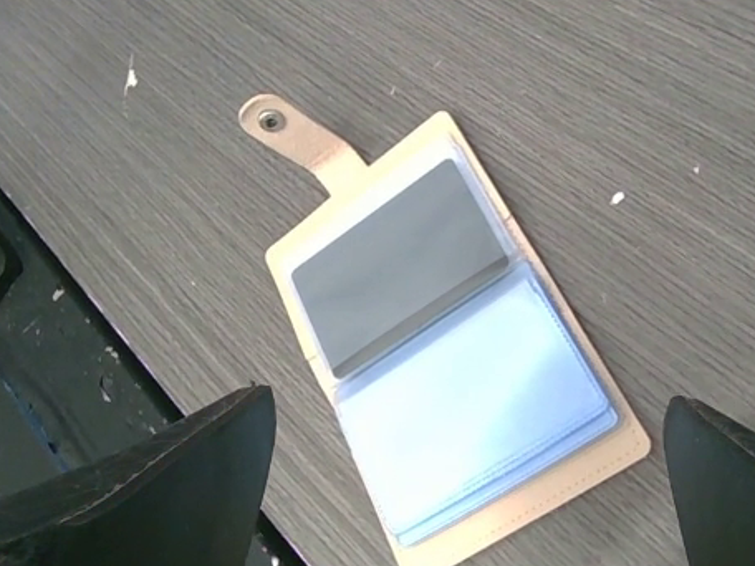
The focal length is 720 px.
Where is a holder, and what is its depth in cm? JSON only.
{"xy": [485, 373], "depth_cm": 26.2}
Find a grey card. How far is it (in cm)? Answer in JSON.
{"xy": [396, 260], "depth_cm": 28.4}
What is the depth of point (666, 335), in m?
0.248
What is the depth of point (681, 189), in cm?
25.4
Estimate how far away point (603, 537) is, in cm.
24.5
